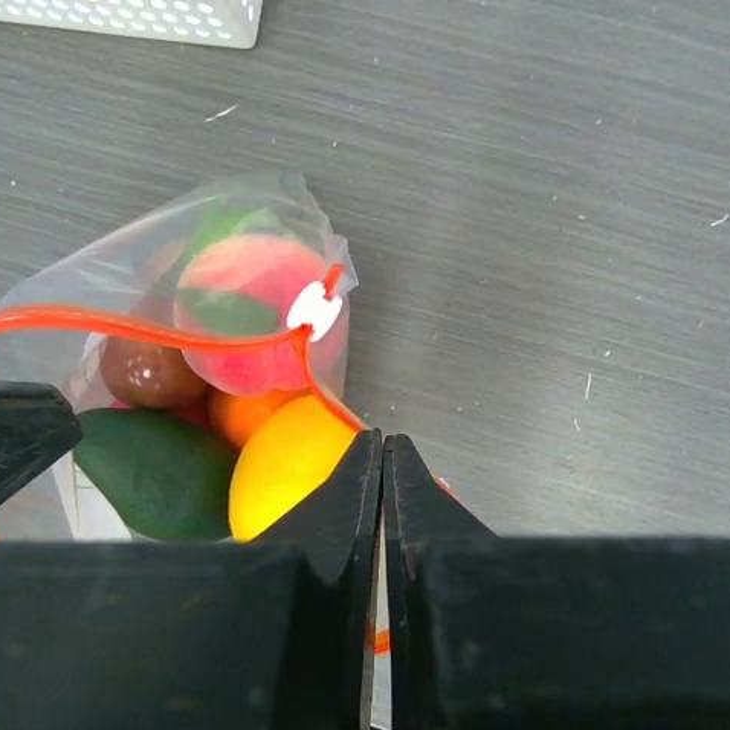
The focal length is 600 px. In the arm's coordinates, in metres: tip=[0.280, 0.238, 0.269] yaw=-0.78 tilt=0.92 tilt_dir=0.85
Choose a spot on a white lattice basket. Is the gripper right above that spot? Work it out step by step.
White lattice basket: at (234, 29)
Going straight down, the gripper lands at: (419, 415)
Gap right in the image ≈ -0.117 m
Gap up in the image ≈ 0.250 m
Image right, in the arm's axes = (cos(yaw), sin(yaw)) = (cos(-0.78), sin(-0.78)) = (0.711, -0.703)
Image up, in the arm's axes = (-sin(yaw), cos(yaw)) = (0.703, 0.711)
Move = gap right × image right + gap up × image up = -0.117 × (0.711, -0.703) + 0.250 × (0.703, 0.711) = (0.093, 0.260) m
Goal = tip + move = (0.280, 0.238) + (0.093, 0.260) = (0.373, 0.498) m
Distance to move = √(0.093² + 0.260²) = 0.276 m
Lined up (within 0.02 m)? 0.276 ≥ 0.02, so no
